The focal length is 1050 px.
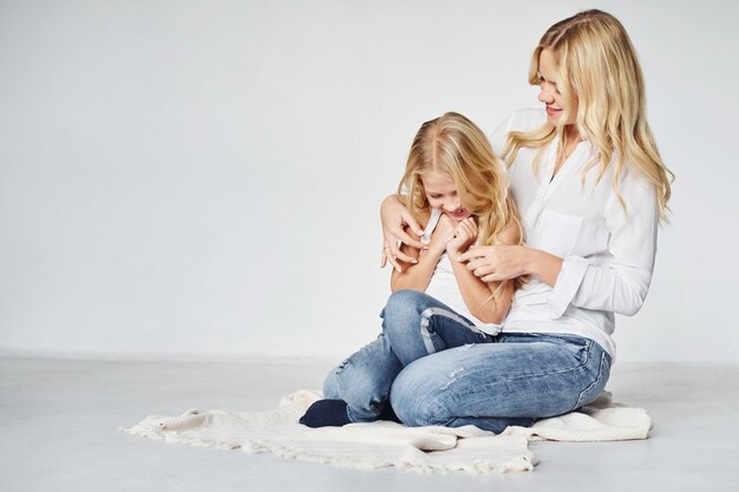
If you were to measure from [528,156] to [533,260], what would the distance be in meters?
0.39

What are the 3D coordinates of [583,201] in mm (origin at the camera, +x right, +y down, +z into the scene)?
(532, -111, 2615)

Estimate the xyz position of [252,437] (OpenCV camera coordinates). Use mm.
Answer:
(-269, 438, 2408)

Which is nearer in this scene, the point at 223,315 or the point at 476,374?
the point at 476,374

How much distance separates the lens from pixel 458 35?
467cm

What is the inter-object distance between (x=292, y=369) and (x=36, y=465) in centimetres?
226

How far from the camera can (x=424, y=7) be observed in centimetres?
469

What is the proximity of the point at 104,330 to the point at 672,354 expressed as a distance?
8.35ft

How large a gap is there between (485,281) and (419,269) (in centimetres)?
20

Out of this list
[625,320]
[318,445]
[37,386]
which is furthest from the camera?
[625,320]

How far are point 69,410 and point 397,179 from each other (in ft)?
6.97

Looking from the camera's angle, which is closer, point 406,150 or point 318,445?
point 318,445

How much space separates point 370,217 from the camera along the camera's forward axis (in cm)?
470

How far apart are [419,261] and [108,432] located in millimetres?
878

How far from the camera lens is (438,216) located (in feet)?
8.96

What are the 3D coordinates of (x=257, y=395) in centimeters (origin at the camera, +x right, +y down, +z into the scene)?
(-36, 49, 344)

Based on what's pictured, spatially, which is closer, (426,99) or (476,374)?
(476,374)

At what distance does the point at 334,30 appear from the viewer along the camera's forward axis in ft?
15.6

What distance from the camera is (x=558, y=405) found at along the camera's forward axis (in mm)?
2531

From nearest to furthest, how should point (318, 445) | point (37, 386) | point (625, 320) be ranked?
point (318, 445) < point (37, 386) < point (625, 320)

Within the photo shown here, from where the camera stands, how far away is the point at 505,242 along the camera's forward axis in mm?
2596

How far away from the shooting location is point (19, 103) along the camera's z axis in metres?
4.94

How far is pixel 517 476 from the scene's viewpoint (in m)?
2.03
